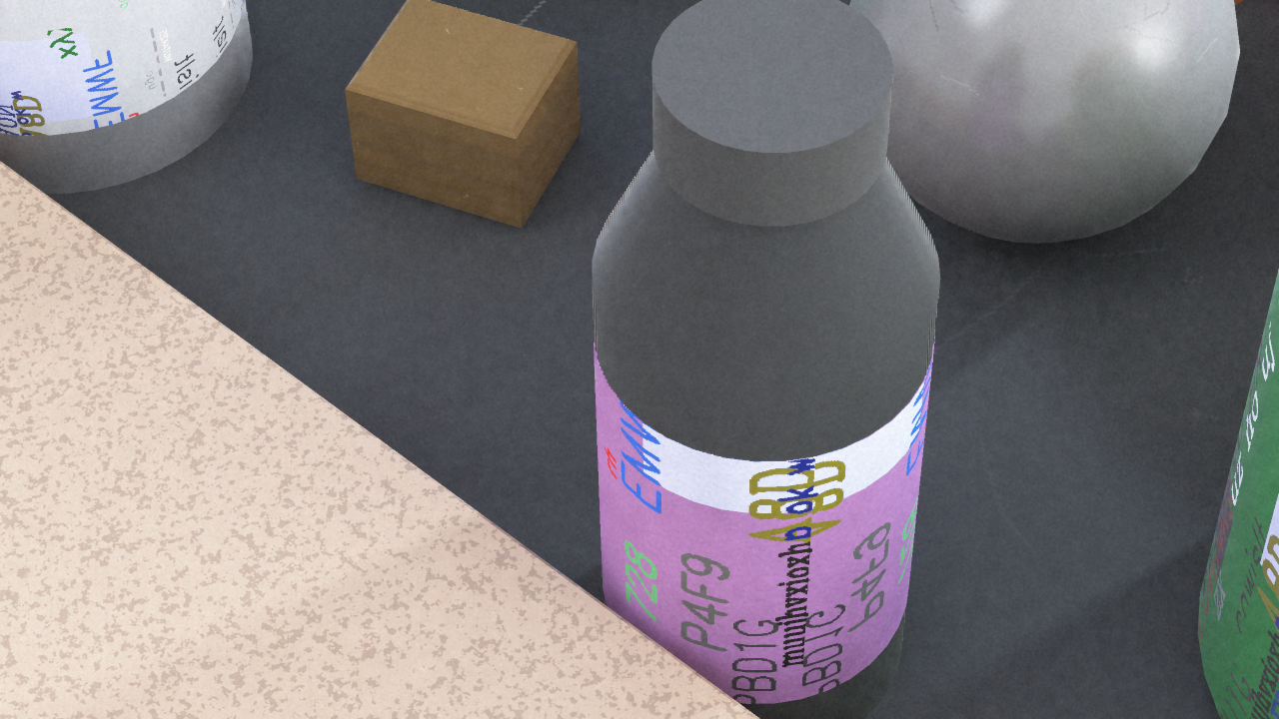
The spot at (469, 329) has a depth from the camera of 48.1 centimetres.
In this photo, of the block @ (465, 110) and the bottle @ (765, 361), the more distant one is the block.
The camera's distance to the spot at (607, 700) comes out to 39.9 centimetres.
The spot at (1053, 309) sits 48.3 centimetres from the camera.
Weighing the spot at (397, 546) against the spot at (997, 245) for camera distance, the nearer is the spot at (397, 546).
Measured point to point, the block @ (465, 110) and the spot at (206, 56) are 5.3 centimetres apart.
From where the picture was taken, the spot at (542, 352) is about 47.8 centimetres away.
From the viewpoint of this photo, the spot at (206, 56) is 50.0 centimetres away.
